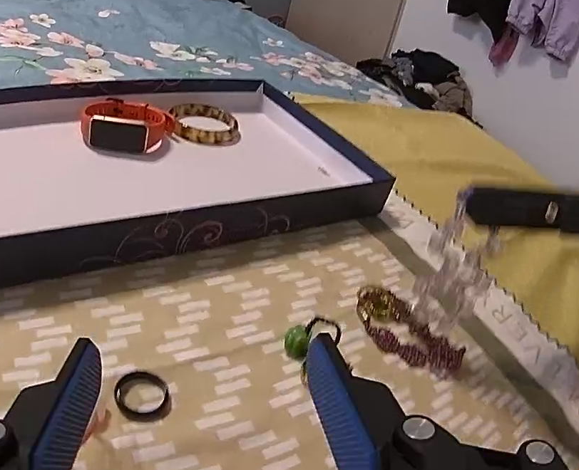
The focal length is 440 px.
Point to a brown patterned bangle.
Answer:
(204, 123)

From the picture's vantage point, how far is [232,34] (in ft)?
3.541

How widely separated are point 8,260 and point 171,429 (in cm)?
10.5

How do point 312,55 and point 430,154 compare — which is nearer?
point 430,154

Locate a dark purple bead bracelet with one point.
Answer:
[413,344]

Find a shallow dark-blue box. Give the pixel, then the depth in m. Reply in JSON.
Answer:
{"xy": [127, 241], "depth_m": 0.204}

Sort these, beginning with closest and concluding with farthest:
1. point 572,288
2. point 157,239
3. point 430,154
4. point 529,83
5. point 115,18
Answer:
point 157,239
point 572,288
point 430,154
point 115,18
point 529,83

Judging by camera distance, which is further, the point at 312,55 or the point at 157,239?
the point at 312,55

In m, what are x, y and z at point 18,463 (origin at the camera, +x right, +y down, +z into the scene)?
(-0.047, 0.042, 0.060)

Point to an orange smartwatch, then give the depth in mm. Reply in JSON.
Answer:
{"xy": [125, 128], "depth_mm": 284}

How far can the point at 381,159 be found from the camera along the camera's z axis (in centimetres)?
41.9

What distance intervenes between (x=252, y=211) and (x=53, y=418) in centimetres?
18.0

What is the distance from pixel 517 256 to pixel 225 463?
11.98 inches

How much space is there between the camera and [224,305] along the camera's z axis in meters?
0.215

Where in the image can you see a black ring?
[142,395]

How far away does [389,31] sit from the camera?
6.601 ft

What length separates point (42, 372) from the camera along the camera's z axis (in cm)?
15.2

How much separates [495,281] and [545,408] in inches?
4.35

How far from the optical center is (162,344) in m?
0.185

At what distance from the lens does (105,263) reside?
205 mm

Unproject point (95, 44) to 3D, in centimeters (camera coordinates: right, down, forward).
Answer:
(-36.8, -38.2, 74.8)

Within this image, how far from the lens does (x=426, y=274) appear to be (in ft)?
0.947
